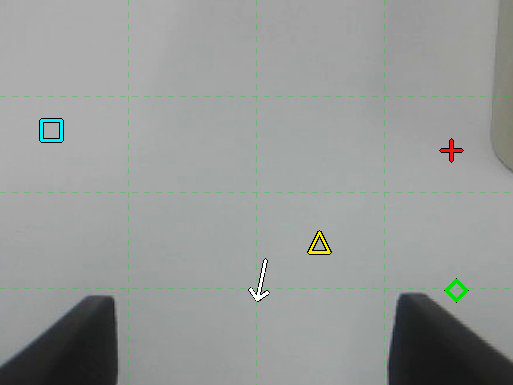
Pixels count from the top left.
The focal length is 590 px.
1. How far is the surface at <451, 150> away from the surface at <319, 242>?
about 11.5 cm
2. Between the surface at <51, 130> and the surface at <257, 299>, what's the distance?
about 19.7 cm
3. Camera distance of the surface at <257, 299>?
about 35.4 cm
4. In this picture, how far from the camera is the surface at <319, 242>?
about 37.1 cm
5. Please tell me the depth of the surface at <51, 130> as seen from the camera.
about 42.4 cm
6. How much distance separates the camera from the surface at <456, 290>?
about 35.2 cm
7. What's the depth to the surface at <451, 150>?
about 40.4 cm
